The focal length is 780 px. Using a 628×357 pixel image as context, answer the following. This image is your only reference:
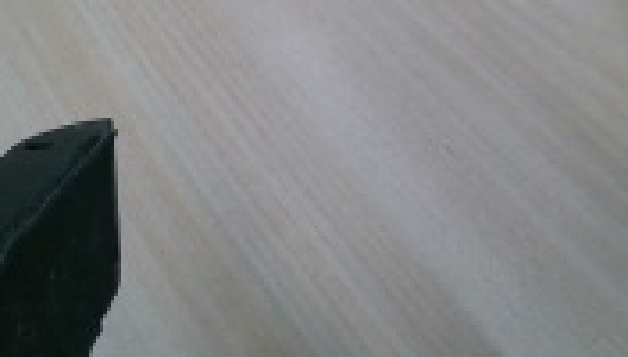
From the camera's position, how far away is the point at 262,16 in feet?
0.565

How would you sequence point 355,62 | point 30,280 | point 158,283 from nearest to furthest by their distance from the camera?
1. point 30,280
2. point 158,283
3. point 355,62

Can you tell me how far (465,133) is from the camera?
0.521ft

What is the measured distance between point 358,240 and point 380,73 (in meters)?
0.039

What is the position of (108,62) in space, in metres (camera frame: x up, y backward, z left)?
(0.025, -0.167, 0.044)

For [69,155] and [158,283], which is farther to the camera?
[158,283]

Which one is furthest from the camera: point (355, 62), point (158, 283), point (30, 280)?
point (355, 62)

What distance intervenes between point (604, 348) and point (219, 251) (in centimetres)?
7.1

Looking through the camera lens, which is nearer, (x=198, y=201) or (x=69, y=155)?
(x=69, y=155)

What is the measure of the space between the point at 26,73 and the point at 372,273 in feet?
0.280

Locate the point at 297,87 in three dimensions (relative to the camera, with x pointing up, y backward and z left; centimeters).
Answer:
(2.0, -16.4, 0.3)

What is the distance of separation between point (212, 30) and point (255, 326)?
67 mm

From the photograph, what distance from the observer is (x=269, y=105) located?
162 millimetres

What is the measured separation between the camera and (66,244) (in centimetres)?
8.0

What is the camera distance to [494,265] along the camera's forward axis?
0.146 meters

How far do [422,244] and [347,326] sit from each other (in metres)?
0.021

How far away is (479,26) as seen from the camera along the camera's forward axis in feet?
0.560

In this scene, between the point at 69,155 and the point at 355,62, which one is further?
the point at 355,62

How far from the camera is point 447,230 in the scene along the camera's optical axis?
0.149 m

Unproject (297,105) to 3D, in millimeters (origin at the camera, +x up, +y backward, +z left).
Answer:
(16, -162, 3)

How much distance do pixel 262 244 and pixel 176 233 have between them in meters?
0.016

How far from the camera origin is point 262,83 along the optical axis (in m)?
0.164

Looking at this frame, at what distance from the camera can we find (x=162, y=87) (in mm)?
164
